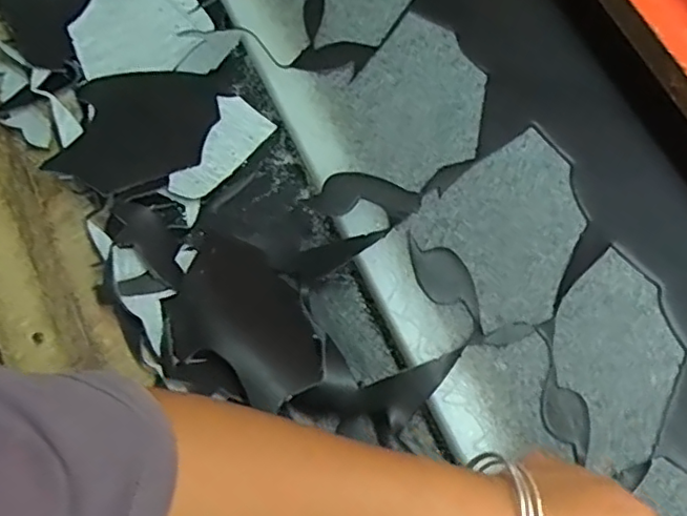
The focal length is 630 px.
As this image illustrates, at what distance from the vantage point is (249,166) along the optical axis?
494 mm

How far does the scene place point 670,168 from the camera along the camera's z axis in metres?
0.45

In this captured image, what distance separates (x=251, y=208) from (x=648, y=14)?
31.1cm

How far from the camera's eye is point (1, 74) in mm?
475

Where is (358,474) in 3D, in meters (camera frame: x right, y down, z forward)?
(0.007, 0.097, 0.279)

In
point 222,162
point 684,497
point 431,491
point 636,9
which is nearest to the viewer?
point 431,491

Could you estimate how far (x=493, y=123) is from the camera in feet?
1.53

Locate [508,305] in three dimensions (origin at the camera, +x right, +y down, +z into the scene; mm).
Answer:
(112, 32, 418)

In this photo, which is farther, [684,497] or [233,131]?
[233,131]

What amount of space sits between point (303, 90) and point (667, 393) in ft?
1.08

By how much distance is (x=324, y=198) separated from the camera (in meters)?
0.45

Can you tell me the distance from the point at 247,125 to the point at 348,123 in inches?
3.52

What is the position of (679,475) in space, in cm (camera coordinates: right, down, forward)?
(20.8, 13.5, 37.8)

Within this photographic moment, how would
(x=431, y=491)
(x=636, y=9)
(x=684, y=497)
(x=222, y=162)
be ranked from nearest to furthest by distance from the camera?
(x=431, y=491)
(x=684, y=497)
(x=636, y=9)
(x=222, y=162)

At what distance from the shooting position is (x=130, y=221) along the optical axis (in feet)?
1.44

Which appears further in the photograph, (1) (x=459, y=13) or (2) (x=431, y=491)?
(1) (x=459, y=13)

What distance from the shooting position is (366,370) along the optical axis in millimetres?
435

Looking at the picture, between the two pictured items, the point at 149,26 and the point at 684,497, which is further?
the point at 149,26

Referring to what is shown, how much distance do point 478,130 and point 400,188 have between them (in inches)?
2.98

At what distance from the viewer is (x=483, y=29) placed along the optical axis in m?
0.50

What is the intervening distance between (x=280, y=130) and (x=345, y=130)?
0.07 m

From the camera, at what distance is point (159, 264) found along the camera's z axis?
1.422 ft

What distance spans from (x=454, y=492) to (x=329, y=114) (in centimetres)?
28.4
